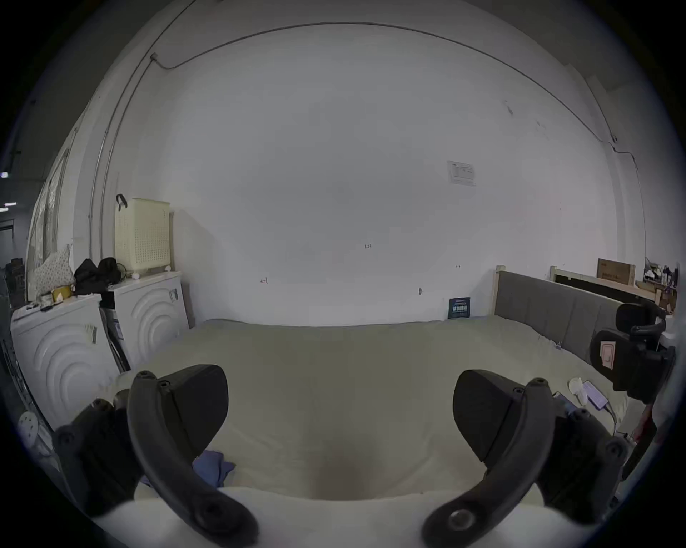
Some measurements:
**How far off is pixel (252, 271) from whoever took this picture?**
Roughly 119.0 cm

**Less than 160 cm between the lens and pixel (224, 221)? Yes or no?**
Yes

**Give the depth of pixel (273, 223) relative to the camera.**
Roughly 114.7 cm

**Give the depth of pixel (443, 293) relative to the camera.**
Roughly 122.7 cm

**what is distance of pixel (501, 299) to the camera**
Roughly 107.7 cm

**How far would I have to move to get from pixel (224, 221) to pixel (443, 293) in a straight line?**
Roughly 150.2 cm

**From where this photo was taken, how far away is pixel (472, 127)?**
Roughly 104.9 cm

